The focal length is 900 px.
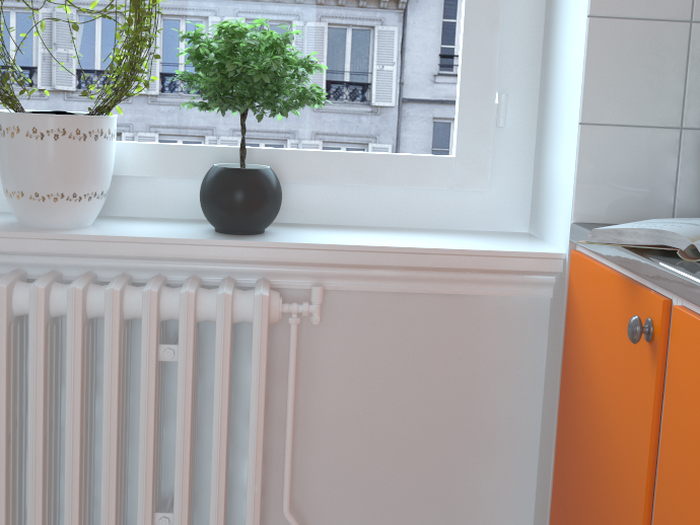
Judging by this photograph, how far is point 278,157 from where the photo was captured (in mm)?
1801

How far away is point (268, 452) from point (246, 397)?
12 cm

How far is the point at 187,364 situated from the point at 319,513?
1.43ft

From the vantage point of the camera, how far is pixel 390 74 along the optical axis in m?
1.80

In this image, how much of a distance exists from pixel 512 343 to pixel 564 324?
12 centimetres

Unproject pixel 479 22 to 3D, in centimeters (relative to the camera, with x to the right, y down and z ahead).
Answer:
(26, -48, 178)

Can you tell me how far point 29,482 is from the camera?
62.5 inches

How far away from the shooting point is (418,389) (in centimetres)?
175

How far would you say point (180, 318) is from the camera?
1552mm

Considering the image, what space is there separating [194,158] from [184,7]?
0.98 ft

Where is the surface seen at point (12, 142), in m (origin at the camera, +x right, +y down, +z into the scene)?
(-0.60, -0.21, 1.56)

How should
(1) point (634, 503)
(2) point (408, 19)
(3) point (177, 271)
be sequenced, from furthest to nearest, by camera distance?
(2) point (408, 19) > (3) point (177, 271) > (1) point (634, 503)

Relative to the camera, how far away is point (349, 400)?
1.74 metres

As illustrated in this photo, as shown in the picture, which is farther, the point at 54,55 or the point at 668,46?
the point at 54,55

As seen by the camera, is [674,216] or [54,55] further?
[54,55]

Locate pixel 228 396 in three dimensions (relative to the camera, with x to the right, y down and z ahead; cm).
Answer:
(-21, 23, 159)

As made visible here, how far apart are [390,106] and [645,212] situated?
0.54m

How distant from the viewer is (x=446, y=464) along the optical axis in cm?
178

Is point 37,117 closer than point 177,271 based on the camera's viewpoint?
Yes

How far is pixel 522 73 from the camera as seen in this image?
6.00 ft

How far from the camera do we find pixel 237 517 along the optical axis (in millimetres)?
1767

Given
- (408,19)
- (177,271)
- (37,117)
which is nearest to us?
(37,117)

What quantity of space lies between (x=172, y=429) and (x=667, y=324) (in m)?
0.94
